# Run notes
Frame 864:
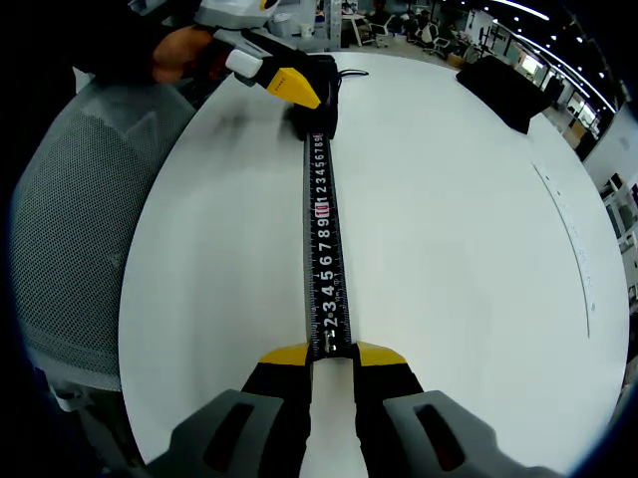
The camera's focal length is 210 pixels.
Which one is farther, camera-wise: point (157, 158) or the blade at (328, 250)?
Point (157, 158)
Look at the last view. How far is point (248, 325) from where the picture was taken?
130 mm
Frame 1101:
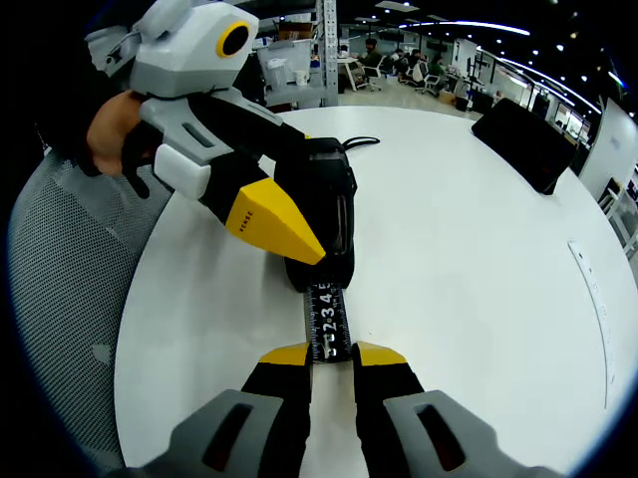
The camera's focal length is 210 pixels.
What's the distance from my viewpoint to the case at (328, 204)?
110 mm
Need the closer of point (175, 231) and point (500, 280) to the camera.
Point (500, 280)
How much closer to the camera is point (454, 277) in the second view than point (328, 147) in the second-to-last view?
33 mm
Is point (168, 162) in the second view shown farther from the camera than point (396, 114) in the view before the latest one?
No
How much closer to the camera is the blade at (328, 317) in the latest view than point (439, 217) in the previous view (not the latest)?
40 mm
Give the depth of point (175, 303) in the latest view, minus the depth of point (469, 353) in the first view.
27 mm
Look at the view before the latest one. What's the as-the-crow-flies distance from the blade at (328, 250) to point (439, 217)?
102 mm
